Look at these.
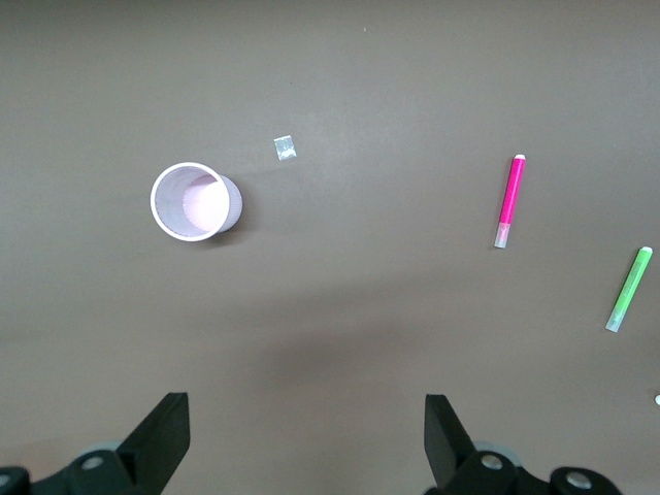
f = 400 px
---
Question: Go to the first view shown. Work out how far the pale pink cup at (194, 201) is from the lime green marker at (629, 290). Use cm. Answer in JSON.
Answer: {"value_cm": 62.9}

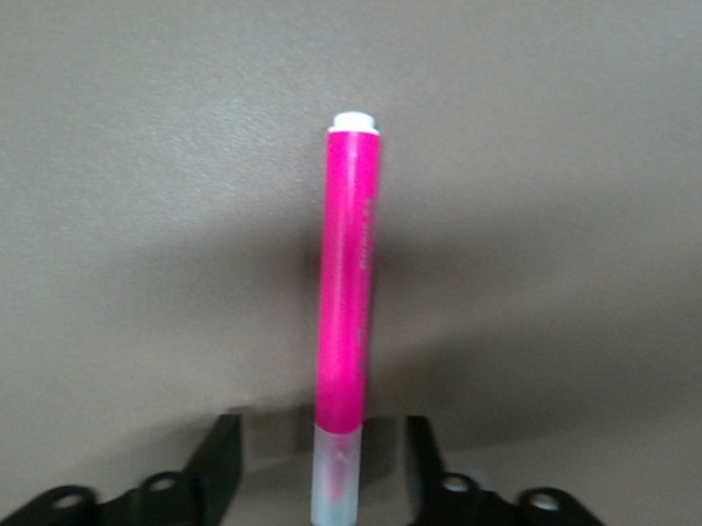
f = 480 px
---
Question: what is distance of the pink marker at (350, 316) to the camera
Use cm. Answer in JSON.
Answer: {"value_cm": 13.4}

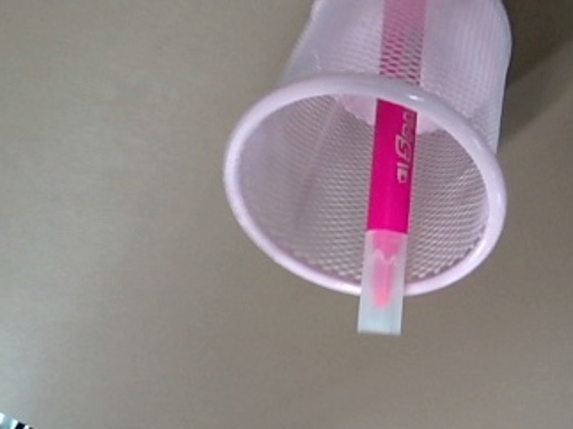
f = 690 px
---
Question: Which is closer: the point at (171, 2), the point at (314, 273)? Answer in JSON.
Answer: {"value": "point at (314, 273)"}

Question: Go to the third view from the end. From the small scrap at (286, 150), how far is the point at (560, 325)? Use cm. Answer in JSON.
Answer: {"value_cm": 47.0}

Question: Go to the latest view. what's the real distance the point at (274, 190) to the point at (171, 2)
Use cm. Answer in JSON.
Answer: {"value_cm": 10.9}

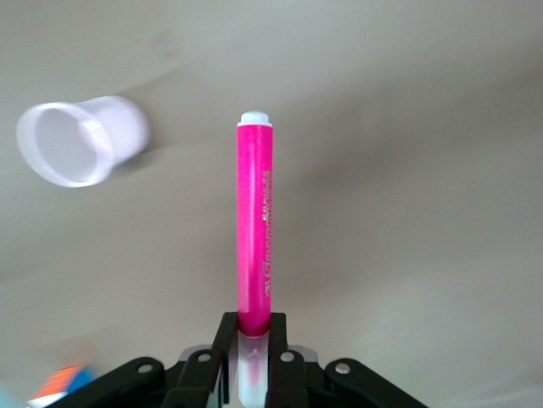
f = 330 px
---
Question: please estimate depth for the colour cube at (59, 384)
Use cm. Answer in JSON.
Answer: {"value_cm": 63.7}

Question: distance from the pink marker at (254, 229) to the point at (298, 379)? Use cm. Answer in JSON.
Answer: {"value_cm": 6.0}

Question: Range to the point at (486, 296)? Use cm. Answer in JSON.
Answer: {"value_cm": 49.0}

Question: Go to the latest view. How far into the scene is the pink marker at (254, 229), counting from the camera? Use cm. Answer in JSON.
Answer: {"value_cm": 14.1}

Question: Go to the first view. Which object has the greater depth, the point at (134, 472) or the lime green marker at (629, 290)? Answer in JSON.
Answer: {"value": "lime green marker at (629, 290)"}

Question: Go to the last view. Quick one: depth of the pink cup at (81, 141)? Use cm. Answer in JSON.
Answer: {"value_cm": 39.1}

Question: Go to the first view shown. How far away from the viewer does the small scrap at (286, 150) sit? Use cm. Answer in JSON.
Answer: {"value_cm": 53.7}

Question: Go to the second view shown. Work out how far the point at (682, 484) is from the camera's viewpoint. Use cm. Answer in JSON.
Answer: {"value_cm": 16.2}

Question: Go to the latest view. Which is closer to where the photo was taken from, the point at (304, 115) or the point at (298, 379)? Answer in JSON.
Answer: {"value": "point at (298, 379)"}

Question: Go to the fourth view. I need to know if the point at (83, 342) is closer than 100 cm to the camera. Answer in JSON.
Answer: {"value": true}

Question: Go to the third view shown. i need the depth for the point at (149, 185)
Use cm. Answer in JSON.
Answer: {"value_cm": 38.0}

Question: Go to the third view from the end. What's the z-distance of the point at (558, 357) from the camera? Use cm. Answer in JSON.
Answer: {"value_cm": 15.3}

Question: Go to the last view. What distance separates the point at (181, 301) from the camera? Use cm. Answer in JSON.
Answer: {"value_cm": 55.7}

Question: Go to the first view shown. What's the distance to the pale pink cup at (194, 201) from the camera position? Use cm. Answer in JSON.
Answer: {"value_cm": 52.5}

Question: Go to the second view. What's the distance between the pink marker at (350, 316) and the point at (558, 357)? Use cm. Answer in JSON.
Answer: {"value_cm": 7.2}

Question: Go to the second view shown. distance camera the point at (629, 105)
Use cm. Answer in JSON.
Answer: {"value_cm": 14.0}

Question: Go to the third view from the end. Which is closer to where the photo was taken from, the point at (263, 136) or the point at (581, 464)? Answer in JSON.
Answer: {"value": "point at (263, 136)"}

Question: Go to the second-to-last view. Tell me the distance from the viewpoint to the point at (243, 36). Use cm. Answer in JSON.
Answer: {"value_cm": 29.7}

